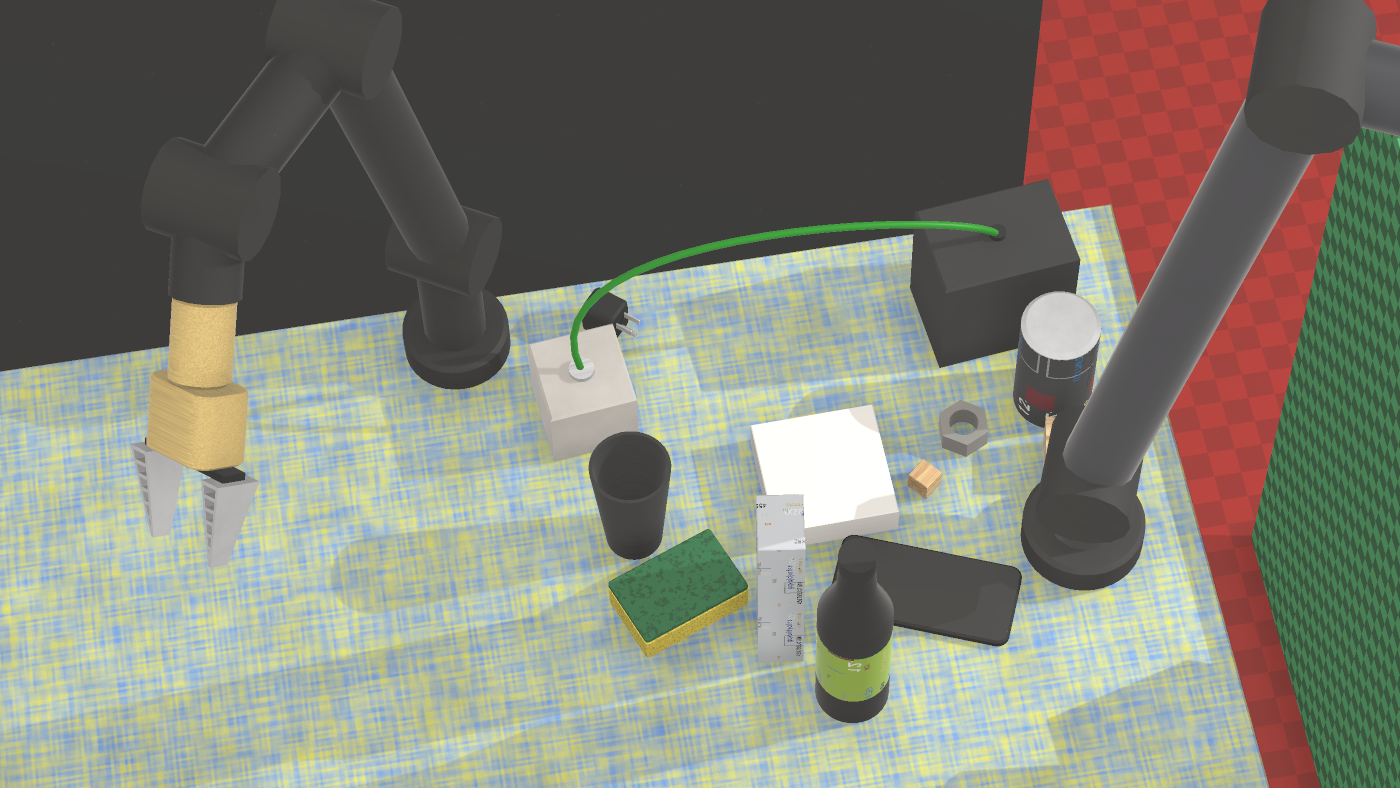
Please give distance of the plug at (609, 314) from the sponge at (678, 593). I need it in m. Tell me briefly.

Estimated: 0.27 m.

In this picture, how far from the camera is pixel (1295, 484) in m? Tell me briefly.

Roughly 3.62 m from the viewpoint.

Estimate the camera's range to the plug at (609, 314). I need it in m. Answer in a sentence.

It's about 3.14 m away.

